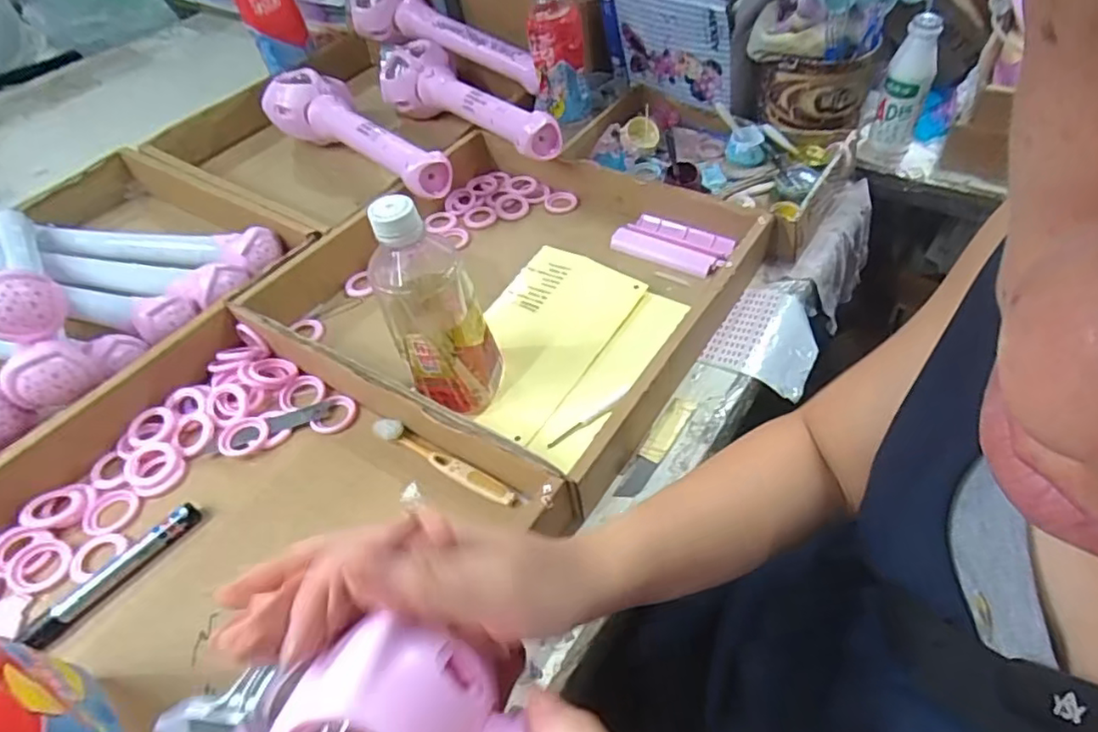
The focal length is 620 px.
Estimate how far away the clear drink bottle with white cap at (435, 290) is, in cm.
47.2
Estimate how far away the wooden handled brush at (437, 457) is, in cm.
48.1
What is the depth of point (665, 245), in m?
0.642
